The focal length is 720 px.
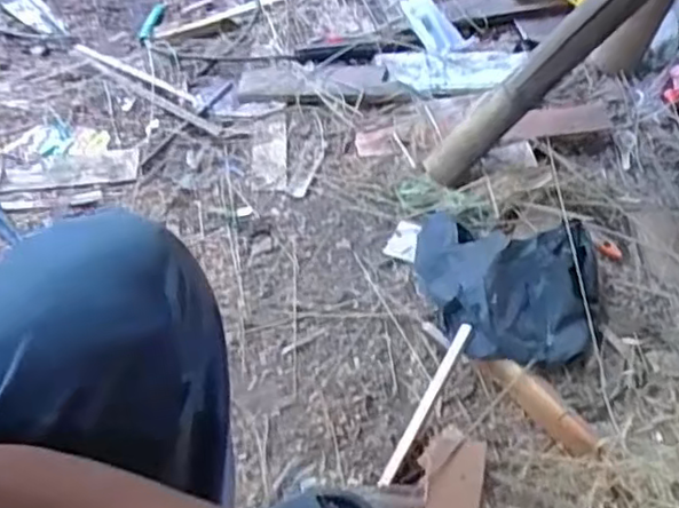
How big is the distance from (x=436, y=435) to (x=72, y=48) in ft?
3.145

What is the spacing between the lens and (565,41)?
890mm

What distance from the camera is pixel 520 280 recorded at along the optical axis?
2.866ft

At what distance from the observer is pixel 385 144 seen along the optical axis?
3.659 ft

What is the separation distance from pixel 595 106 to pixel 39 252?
97.5cm

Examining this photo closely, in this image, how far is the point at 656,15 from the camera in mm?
1172

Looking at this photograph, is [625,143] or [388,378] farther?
[625,143]

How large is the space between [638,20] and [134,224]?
1057mm

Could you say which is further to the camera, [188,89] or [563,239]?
[188,89]

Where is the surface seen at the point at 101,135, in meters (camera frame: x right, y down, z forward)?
(-0.360, -0.185, 1.141)

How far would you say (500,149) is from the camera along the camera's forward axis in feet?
3.552

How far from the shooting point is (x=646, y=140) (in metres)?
1.109

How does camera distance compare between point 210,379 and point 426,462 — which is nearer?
point 210,379

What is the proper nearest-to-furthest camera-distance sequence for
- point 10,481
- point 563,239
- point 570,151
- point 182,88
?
point 10,481
point 563,239
point 570,151
point 182,88

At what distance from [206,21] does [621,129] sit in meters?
0.796

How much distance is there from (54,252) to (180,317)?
7.8 cm

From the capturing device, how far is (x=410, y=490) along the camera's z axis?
0.782 meters

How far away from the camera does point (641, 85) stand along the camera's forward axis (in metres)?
1.201

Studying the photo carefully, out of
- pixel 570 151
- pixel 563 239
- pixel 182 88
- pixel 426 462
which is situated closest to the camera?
pixel 426 462

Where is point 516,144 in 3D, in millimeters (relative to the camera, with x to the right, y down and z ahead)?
(274, -169, 1077)

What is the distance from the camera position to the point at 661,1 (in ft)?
3.798

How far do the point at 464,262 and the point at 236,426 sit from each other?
0.323 metres

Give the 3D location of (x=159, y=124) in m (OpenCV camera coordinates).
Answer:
(-0.278, -0.207, 1.155)
